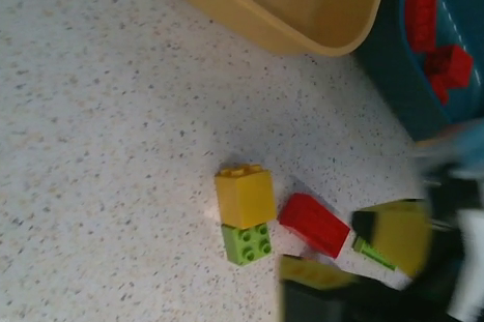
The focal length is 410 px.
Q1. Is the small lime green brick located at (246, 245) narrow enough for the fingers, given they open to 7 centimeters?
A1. yes

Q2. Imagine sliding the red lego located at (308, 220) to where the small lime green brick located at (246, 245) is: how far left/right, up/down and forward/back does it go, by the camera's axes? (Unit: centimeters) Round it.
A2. 5 left, 2 down, 3 back

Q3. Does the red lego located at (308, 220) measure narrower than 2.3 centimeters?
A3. no

